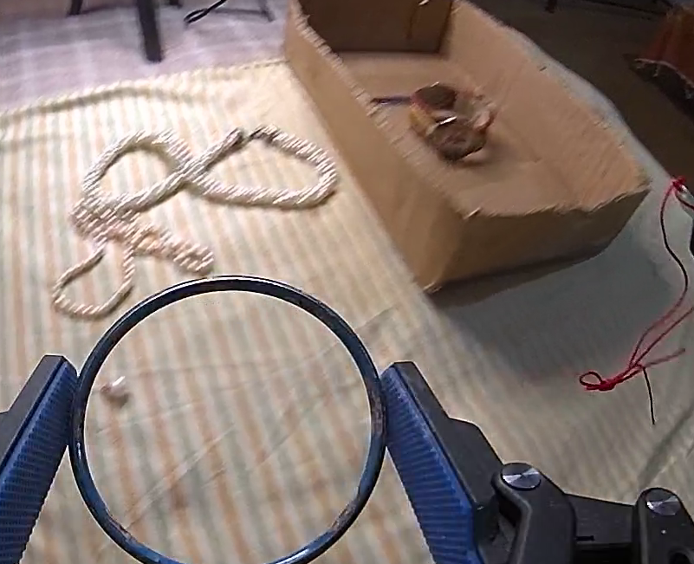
Pixel (525, 157) farther than pixel (35, 306) by? [mm] Answer in JSON.
=> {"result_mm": 158}
I'd like the distance from the camera to pixel (282, 515). [mm] Answer in JSON.
=> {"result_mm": 202}
Report the depth value at pixel (552, 39). [mm] Answer in JSON.
=> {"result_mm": 1475}
Tell which is farther away: pixel (22, 219) or pixel (285, 553). Answer in JSON.
=> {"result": "pixel (22, 219)"}
From the viewpoint of this shot, is pixel (586, 121) under 220 millimeters away? Answer in JSON.
=> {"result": false}
